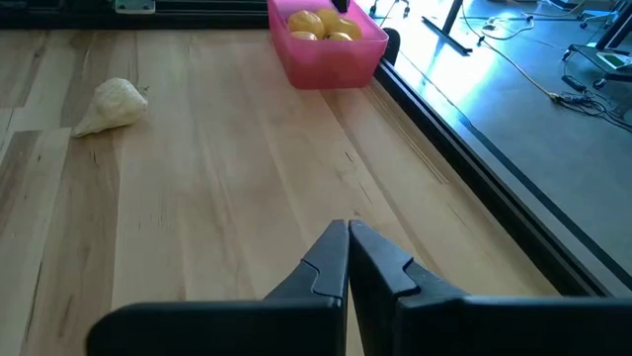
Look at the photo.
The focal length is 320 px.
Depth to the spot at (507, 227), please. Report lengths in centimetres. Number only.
29.5
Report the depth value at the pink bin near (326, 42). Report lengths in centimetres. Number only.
36.6
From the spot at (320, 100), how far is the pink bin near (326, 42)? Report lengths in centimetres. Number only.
6.8
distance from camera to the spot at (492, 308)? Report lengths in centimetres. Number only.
3.5
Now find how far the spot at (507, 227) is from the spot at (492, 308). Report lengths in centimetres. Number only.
30.2
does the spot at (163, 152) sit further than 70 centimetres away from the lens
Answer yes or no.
no
